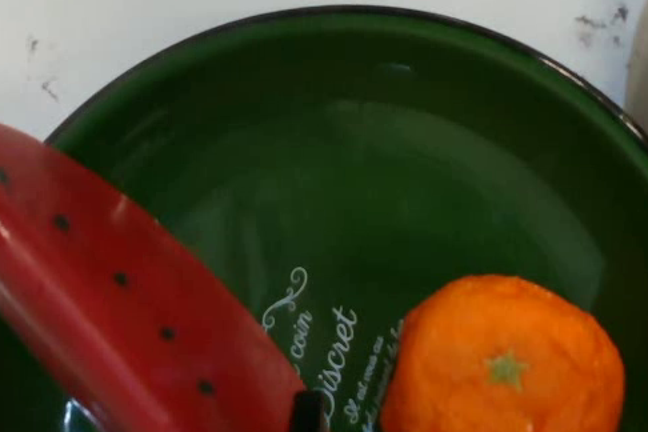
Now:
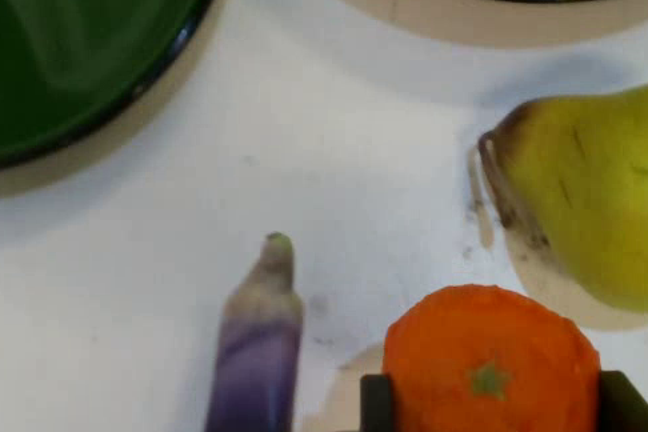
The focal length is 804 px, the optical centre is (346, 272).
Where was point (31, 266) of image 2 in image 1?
out of view
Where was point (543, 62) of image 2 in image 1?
out of view
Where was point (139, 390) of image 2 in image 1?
out of view
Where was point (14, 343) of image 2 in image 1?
out of view
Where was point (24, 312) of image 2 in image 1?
out of view
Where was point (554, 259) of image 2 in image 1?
out of view
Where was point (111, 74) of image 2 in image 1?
out of view
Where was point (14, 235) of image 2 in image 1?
out of view
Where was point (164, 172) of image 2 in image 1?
out of view
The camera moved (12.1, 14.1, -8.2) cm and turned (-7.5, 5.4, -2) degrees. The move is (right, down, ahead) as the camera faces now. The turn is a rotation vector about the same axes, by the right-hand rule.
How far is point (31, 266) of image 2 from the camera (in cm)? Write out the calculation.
In image 1: out of view, so can't triangulate
Estimated depth: about 31.4 cm
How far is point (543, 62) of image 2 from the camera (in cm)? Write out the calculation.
In image 1: out of view, so can't triangulate
Estimated depth: about 31.6 cm
